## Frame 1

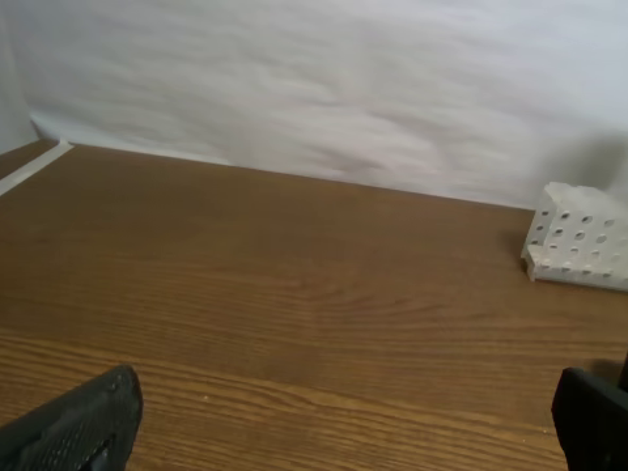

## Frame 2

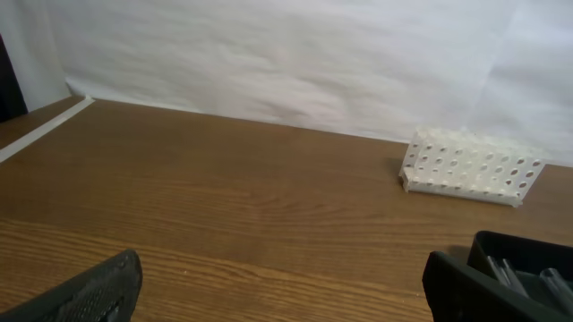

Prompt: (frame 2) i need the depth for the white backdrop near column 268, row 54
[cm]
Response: 57.1 centimeters

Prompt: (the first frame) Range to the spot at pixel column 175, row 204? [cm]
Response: 54.1 centimeters

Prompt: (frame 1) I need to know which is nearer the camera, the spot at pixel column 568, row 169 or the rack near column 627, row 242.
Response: the rack near column 627, row 242

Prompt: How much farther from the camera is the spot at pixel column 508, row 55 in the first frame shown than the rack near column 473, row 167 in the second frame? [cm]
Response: 7.8 centimeters

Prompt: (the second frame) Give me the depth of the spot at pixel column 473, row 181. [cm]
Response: 44.2 centimeters

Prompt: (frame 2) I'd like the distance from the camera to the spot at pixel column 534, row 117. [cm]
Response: 55.9 centimeters

